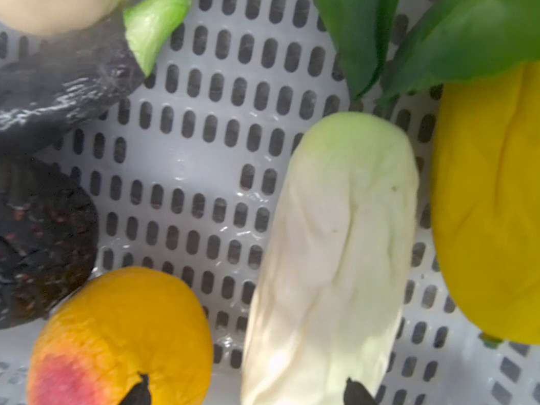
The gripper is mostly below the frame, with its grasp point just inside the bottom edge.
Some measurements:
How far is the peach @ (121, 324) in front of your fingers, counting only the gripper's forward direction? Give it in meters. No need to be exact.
0.02 meters
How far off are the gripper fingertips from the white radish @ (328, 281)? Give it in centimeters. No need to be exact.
4 centimeters
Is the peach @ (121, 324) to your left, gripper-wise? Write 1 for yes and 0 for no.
1
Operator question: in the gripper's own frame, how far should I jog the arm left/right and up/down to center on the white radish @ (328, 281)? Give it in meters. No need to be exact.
right 0.03 meters, up 0.02 meters
